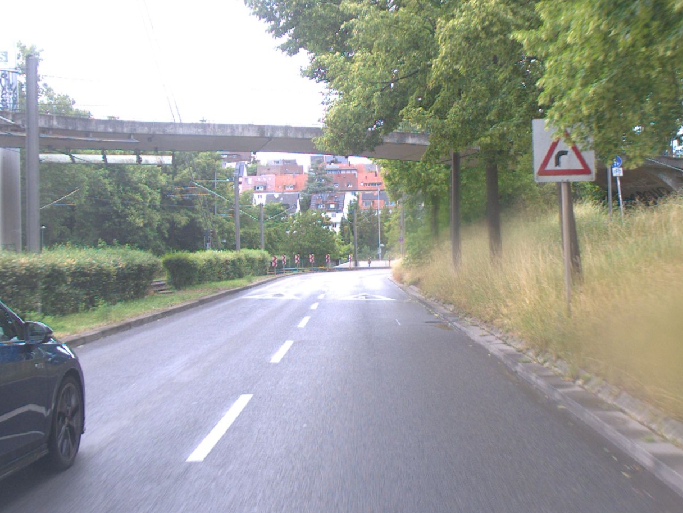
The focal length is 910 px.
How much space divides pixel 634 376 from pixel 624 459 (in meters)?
1.98

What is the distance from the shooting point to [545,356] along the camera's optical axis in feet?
37.3

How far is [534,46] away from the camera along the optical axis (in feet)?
37.0

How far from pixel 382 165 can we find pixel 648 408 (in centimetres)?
3517

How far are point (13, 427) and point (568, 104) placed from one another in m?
7.40

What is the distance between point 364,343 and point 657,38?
6.87 metres

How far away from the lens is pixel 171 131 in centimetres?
3054

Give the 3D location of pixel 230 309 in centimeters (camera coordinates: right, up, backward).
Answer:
(-276, -127, -2288)

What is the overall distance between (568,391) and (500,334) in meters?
5.58

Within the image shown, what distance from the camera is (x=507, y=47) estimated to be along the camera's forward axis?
13.5 metres

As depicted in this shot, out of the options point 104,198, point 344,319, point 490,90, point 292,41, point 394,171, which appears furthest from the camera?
point 104,198

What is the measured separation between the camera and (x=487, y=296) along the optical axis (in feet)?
54.3

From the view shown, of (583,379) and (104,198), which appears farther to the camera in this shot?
(104,198)

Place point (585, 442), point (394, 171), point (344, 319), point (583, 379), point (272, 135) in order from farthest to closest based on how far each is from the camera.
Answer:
1. point (394, 171)
2. point (272, 135)
3. point (344, 319)
4. point (583, 379)
5. point (585, 442)

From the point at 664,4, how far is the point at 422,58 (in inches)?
360

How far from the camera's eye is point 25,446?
5664mm

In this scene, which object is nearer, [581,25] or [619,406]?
[619,406]

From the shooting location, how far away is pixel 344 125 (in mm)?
18696

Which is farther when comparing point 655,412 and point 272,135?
point 272,135

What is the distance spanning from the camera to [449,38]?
12.8 m

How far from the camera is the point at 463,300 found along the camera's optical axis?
826 inches

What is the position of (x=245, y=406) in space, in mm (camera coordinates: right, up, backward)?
(-915, -1372, -8783)

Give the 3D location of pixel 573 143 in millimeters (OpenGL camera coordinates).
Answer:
(3384, 1564, -13030)
